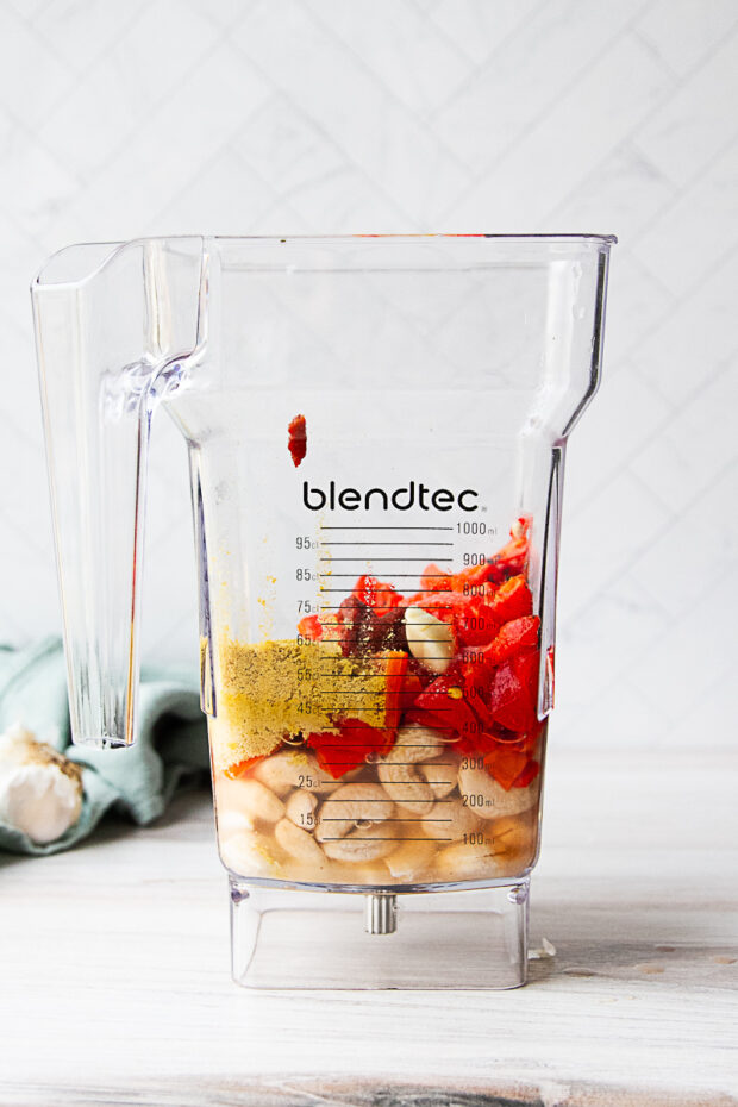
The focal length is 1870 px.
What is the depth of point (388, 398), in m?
0.549
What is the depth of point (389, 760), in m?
0.559
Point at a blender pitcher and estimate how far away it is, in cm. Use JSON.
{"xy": [337, 568], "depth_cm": 55.8}
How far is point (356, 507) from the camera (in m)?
0.556
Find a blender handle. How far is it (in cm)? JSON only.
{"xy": [110, 449], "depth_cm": 55.5}
